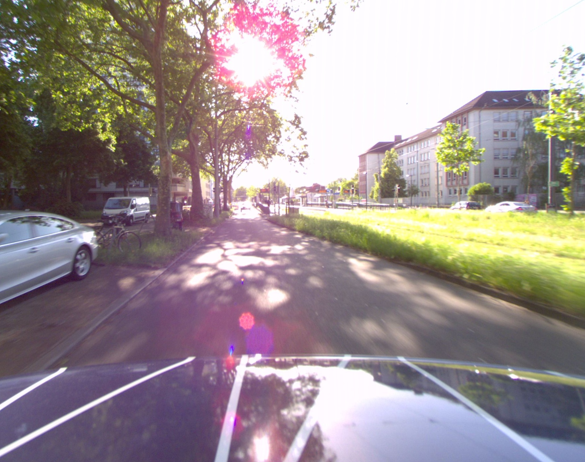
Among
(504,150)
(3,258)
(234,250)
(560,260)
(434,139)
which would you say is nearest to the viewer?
(3,258)

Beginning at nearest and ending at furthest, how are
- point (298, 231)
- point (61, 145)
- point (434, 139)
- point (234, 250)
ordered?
point (234, 250)
point (298, 231)
point (61, 145)
point (434, 139)

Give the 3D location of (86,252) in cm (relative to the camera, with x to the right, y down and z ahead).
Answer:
(-402, 44, 539)

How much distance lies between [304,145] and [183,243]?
1528 cm

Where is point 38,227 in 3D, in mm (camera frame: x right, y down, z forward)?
(-4056, -42, 4265)

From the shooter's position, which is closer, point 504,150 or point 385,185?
point 504,150

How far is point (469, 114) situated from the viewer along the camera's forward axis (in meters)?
57.7

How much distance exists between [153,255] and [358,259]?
557cm

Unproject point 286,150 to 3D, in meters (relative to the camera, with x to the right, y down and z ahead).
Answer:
(-0.61, -6.12, 22.75)

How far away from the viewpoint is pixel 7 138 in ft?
48.8

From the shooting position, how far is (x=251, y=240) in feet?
41.9

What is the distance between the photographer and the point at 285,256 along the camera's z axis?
914 centimetres

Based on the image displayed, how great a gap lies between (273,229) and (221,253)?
297 inches

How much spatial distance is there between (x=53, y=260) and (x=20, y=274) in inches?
27.6

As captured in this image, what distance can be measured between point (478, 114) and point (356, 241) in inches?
2298

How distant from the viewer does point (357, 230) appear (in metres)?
12.5

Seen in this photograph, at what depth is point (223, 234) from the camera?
15427 millimetres

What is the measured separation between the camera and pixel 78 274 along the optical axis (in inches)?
204

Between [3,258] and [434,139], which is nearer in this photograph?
[3,258]

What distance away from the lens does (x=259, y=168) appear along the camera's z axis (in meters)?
61.7

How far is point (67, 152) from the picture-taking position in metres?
25.6

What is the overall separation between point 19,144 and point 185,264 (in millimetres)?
17415

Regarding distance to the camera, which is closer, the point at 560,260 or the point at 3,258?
the point at 3,258
